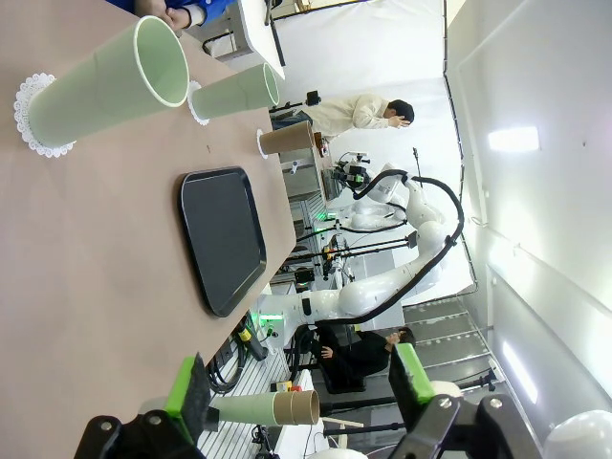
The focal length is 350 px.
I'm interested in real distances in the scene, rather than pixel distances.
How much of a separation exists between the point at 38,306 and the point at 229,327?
444 millimetres

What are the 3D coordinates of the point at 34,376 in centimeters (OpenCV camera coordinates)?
(-22.7, 12.0, 21.7)

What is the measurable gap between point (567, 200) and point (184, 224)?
2.968 meters

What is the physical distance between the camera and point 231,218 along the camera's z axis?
790 mm

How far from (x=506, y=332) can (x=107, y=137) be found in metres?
4.500

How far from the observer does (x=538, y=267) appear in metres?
2.835

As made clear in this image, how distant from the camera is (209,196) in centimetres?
68.5

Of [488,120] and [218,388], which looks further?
[488,120]

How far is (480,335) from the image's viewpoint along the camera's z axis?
4.146 m

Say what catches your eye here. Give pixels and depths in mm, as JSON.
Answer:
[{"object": "metal staircase", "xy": [440, 325], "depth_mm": 4305}, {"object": "white wall", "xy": [535, 133], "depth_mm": 2542}]

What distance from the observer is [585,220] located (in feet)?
6.754

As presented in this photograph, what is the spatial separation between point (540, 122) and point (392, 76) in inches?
60.17

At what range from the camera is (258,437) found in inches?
35.70

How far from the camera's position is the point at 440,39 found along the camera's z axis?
2924 millimetres

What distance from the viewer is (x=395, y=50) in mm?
2995

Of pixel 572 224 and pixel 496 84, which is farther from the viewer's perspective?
pixel 496 84

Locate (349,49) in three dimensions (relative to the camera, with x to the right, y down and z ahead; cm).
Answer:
(47.5, -179.7, 298.5)

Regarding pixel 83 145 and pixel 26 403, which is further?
pixel 83 145
